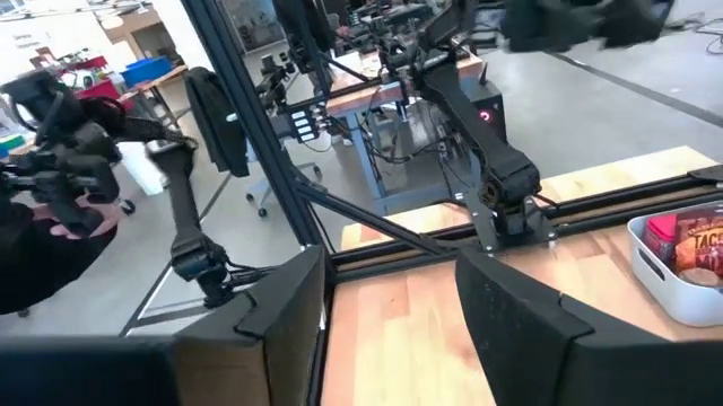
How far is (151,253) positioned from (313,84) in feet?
6.583

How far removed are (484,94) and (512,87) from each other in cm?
141.6

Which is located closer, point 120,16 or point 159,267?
point 159,267

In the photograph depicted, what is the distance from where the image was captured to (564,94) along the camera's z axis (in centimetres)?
303.0

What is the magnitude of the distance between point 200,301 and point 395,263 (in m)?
1.922

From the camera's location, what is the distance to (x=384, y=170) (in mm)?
2375

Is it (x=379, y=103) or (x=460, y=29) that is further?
(x=379, y=103)

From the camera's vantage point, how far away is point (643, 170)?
0.720 metres

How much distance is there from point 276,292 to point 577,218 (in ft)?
2.347

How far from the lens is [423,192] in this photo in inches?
81.97

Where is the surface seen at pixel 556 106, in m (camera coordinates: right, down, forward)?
(1.553, -0.746, 2.882)

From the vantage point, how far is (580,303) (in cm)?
7.0

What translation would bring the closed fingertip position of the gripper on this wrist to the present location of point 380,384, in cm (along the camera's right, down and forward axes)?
(1.9, 24.6, 41.7)

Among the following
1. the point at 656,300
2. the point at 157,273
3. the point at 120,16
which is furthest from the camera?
the point at 120,16

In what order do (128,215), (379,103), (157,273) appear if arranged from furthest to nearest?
(128,215) → (157,273) → (379,103)

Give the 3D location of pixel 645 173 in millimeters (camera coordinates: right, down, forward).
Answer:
(560, -54, 713)

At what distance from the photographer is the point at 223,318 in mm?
64

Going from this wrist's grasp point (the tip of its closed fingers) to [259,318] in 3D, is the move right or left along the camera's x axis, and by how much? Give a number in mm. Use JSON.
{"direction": "left", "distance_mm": 28}

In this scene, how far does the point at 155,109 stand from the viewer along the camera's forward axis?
479.2cm

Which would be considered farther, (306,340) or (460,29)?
(460,29)

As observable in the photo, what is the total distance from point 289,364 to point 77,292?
3.538 m

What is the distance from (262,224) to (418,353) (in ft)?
7.918

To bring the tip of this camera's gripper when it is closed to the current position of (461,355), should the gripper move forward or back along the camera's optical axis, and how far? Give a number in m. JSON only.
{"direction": "forward", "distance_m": 0.413}

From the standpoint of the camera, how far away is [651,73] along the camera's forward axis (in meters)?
2.846

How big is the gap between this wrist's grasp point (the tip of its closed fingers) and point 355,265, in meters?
0.641

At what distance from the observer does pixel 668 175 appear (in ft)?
2.254

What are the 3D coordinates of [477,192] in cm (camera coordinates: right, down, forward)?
(25.8, -1.9, 80.5)
